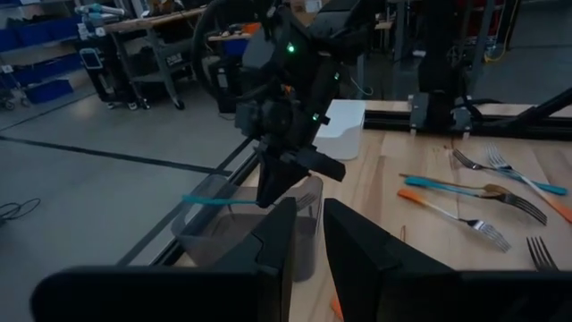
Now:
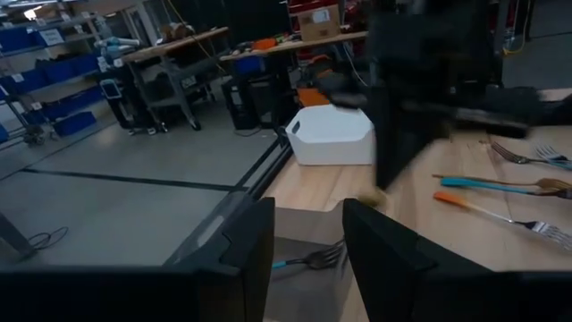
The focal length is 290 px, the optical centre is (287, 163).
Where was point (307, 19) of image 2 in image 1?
[300, 7]
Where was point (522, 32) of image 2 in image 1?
[503, 41]
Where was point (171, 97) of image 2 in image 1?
[155, 72]
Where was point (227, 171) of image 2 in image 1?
[209, 153]
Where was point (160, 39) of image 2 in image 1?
[146, 11]
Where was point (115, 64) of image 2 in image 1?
[97, 33]
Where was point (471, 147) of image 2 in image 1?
[436, 151]
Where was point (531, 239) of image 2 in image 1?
[471, 235]
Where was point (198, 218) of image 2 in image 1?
[177, 198]
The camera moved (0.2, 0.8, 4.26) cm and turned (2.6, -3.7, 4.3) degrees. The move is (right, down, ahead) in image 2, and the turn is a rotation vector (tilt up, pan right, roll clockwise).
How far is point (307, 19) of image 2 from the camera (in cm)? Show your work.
In image 1: (300, 7)
Lens distortion: small
With the camera's turn undone = (300, 7) rotated by (-2.6, 3.7, -4.3) degrees = (307, 22)
Disparity in y = 22 - 19 = 3 px, too small to triangulate
Depth ≈ 255.3 cm
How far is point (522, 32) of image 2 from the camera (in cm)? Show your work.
In image 1: (503, 41)
Lens distortion: small
With the camera's turn undone = (503, 41) rotated by (-2.6, 3.7, -4.3) degrees = (519, 34)
Disparity in x = 519 - 522 = -3 px, too small to triangulate
Depth ≈ 326.0 cm
